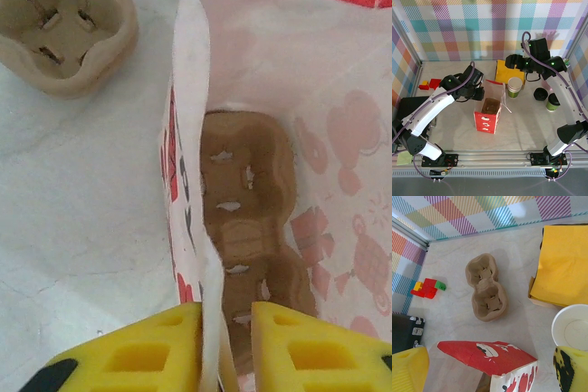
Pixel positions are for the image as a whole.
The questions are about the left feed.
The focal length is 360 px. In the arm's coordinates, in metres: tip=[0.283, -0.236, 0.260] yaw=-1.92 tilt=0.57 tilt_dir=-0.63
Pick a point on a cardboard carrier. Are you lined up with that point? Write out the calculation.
Cardboard carrier: pixel (244, 225)
Spot straight below the gripper: (179, 248)
Error right in the image ≈ 0.051 m
Error up in the image ≈ 0.021 m
Image right, in the arm's axes = (cos(yaw), sin(yaw)) = (cos(-1.92), sin(-1.92)) = (-0.342, -0.940)
Image up, in the arm's axes = (-sin(yaw), cos(yaw)) = (0.940, -0.342)
Move = error right × image right + error up × image up = 0.051 × (-0.342, -0.940) + 0.021 × (0.940, -0.342) = (0.002, -0.055) m
New position = tip + move = (0.283, -0.236) + (0.002, -0.055) = (0.285, -0.291) m
Length of the move = √(0.002² + (-0.055)²) = 0.055 m
Lined up (within 0.02 m)? 0.055 ≥ 0.02, so no
